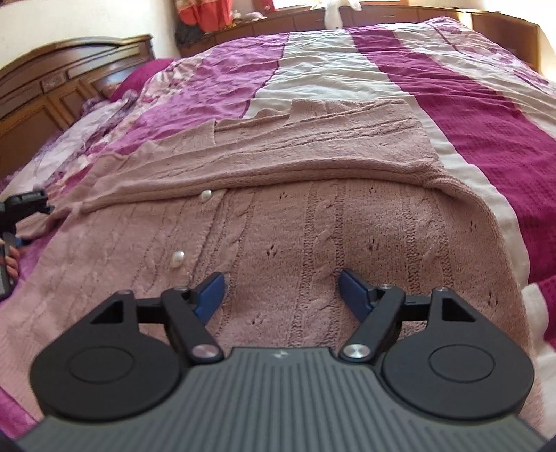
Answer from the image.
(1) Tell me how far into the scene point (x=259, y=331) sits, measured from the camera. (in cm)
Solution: Estimated at 13.2 centimetres.
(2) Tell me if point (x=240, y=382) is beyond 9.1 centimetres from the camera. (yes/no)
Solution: no
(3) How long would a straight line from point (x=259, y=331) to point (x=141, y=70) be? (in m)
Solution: About 1.528 metres.
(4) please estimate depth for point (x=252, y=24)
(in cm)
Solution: I'd estimate 188.7 centimetres.
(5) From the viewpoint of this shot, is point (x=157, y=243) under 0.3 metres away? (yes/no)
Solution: yes
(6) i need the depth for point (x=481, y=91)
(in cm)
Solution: 30.9 centimetres from the camera.
